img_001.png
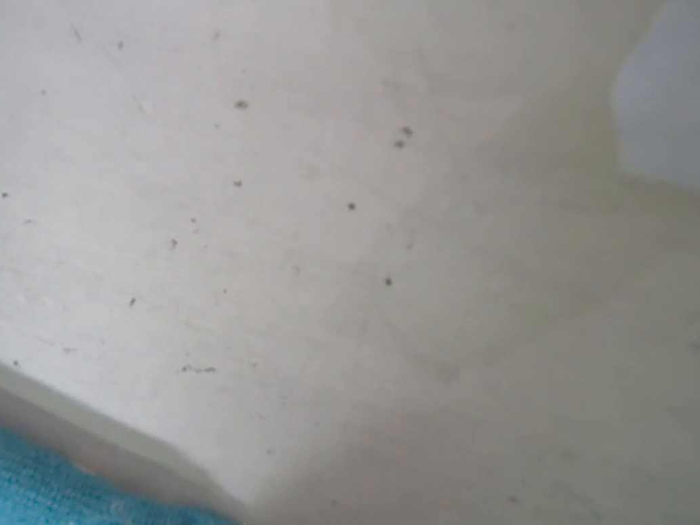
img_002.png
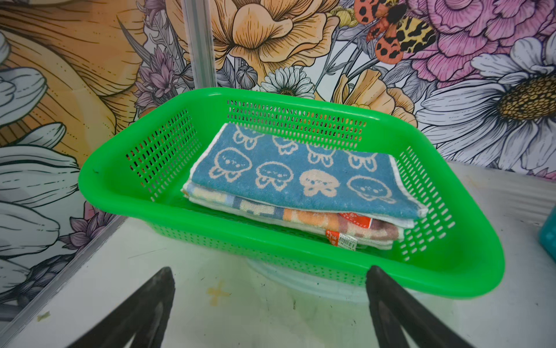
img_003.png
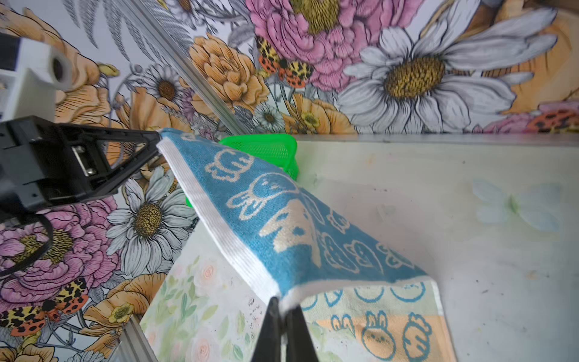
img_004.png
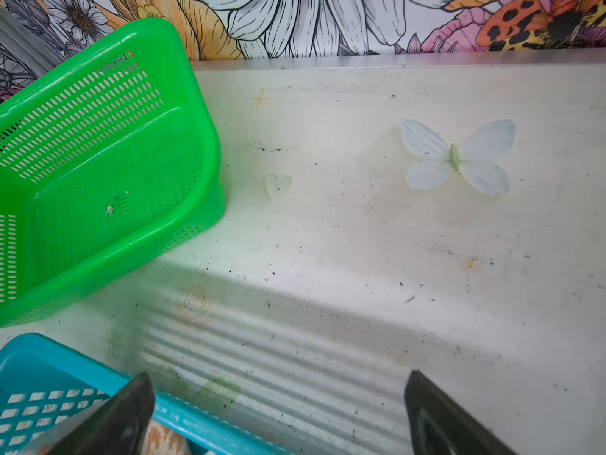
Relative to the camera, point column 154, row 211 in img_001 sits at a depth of 8.9 cm.
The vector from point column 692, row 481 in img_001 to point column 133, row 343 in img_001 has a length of 10.5 cm.
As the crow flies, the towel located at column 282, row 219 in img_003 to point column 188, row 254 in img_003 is 65.9 cm.
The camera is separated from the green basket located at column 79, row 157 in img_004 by 36.5 cm.
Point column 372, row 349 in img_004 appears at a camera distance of 22.8 cm.
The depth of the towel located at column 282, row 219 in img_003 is 13.1 cm.
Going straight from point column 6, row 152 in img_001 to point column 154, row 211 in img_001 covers 3.7 cm.
